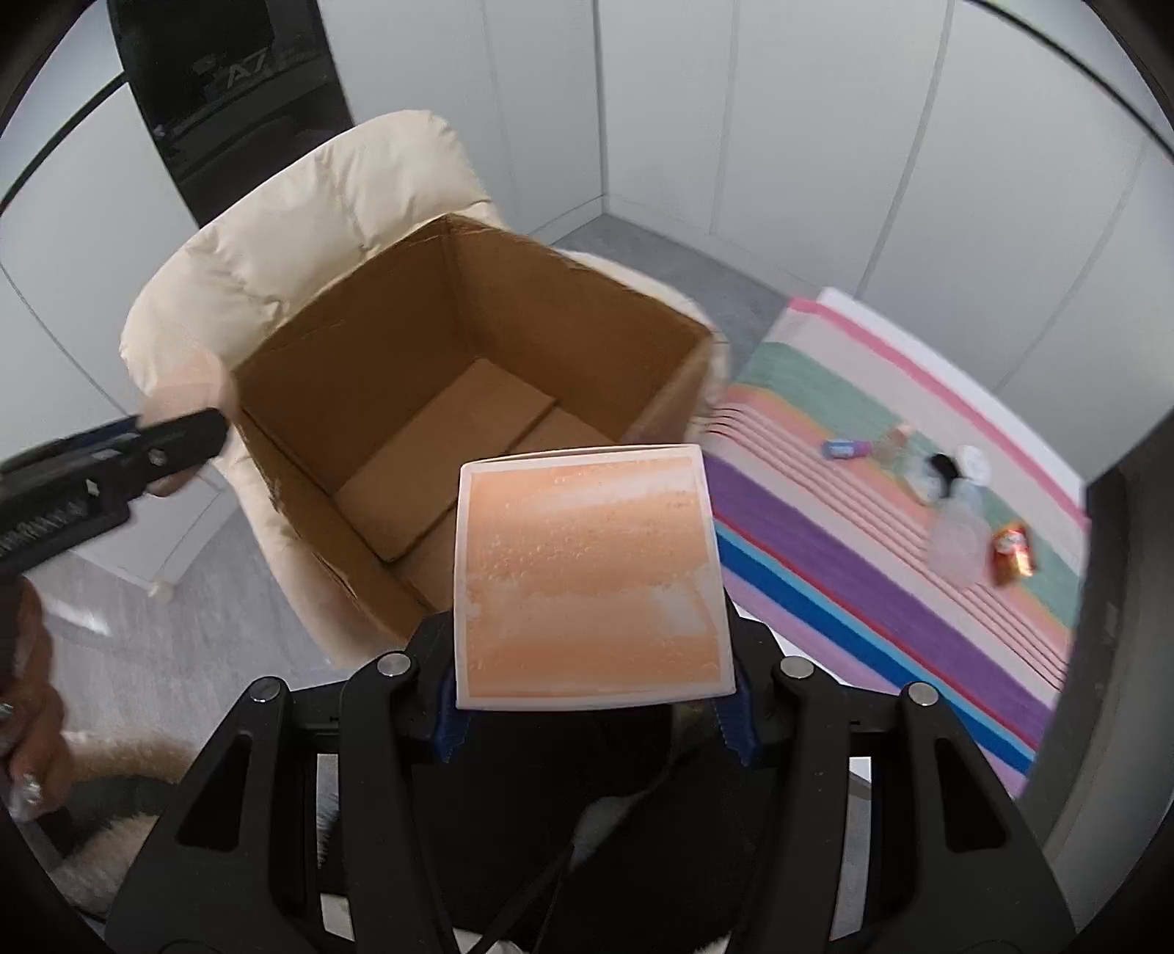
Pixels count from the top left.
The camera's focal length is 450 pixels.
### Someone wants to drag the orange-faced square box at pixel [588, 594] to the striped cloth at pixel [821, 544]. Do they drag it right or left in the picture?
right

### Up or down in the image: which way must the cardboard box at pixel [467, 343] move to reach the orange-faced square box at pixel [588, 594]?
down

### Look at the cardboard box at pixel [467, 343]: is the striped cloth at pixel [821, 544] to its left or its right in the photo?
right

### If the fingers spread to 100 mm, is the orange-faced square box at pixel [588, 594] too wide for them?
No.

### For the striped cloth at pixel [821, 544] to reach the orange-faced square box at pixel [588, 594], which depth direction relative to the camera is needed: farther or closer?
closer

